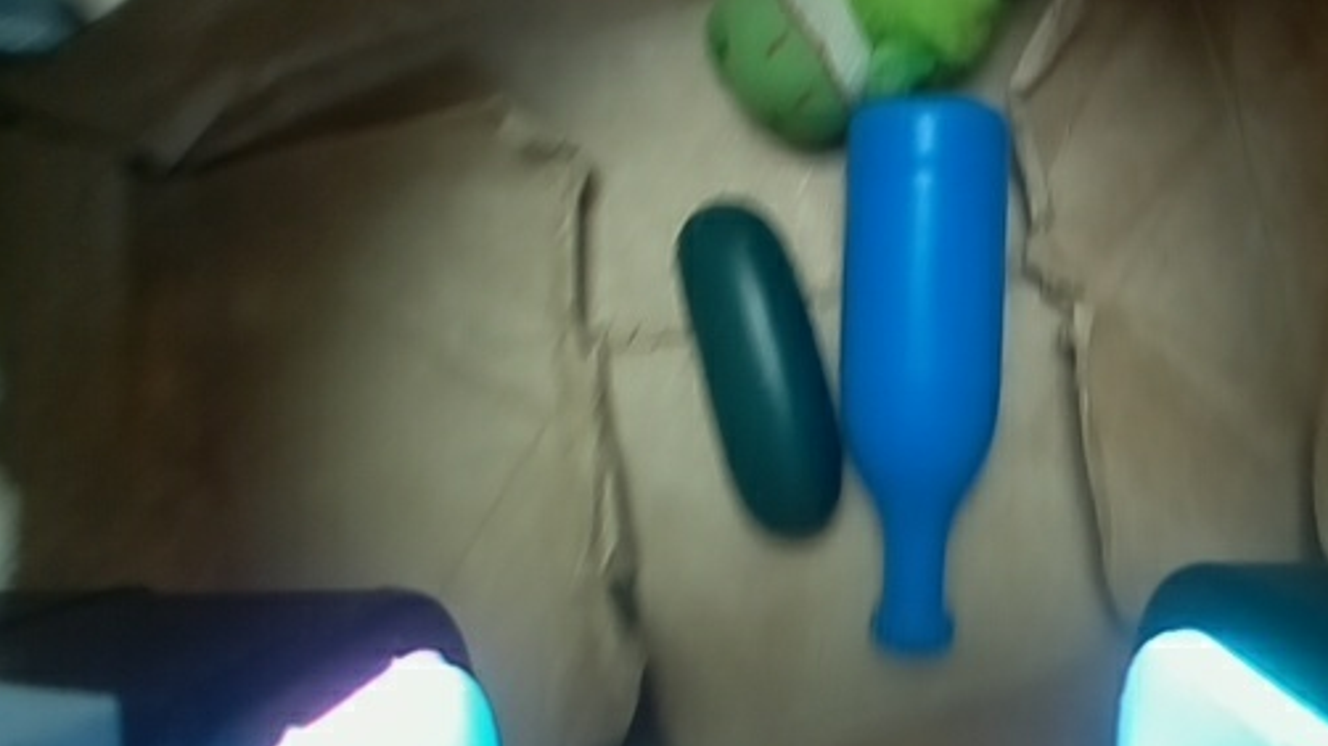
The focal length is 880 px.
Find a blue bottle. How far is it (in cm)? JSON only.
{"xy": [929, 157], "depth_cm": 17.0}
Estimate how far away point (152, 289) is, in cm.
18.8
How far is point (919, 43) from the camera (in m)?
0.177
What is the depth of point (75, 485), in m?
0.158
